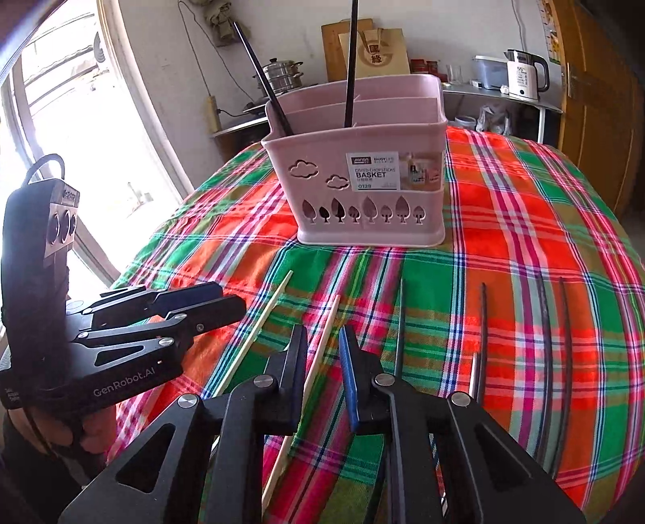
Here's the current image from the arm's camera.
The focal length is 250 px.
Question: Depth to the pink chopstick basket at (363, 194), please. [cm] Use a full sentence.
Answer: The pink chopstick basket at (363, 194) lies at roughly 19.2 centimeters from the camera.

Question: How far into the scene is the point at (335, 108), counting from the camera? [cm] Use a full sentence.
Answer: Measured from the camera, the point at (335, 108) is 18.1 centimeters away.

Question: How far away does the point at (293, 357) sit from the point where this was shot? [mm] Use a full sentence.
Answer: Looking through the camera, the point at (293, 357) is about 93 millimeters away.

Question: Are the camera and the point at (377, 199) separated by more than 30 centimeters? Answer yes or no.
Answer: No.

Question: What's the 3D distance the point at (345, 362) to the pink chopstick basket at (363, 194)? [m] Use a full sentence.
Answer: As the crow flies, the point at (345, 362) to the pink chopstick basket at (363, 194) is 0.141 meters.

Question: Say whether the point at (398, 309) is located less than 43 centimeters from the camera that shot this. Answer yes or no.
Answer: Yes.

